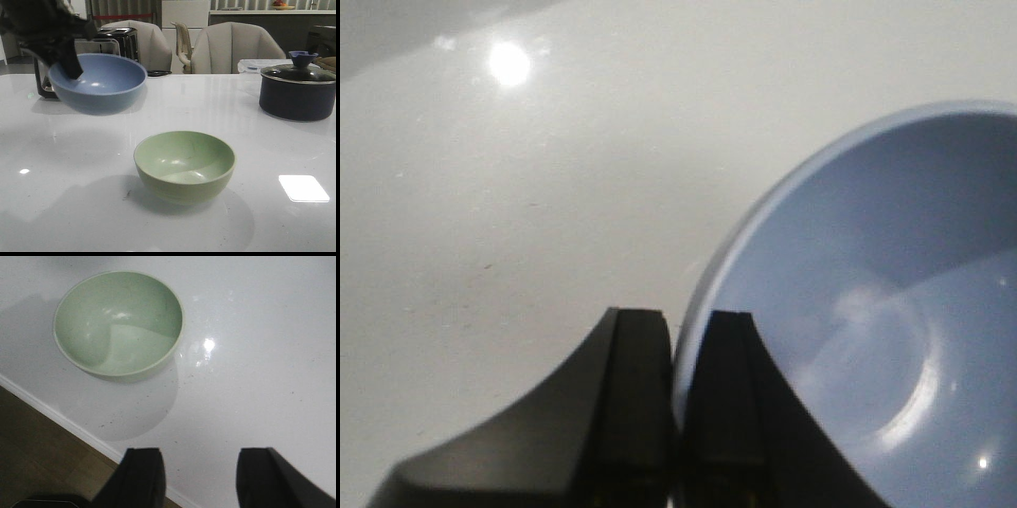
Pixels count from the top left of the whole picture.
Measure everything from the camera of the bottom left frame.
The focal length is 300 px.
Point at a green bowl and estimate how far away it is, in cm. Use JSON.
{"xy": [119, 323], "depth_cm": 36.4}
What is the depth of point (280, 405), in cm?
34.2
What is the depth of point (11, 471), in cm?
100.9
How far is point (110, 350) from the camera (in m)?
0.349
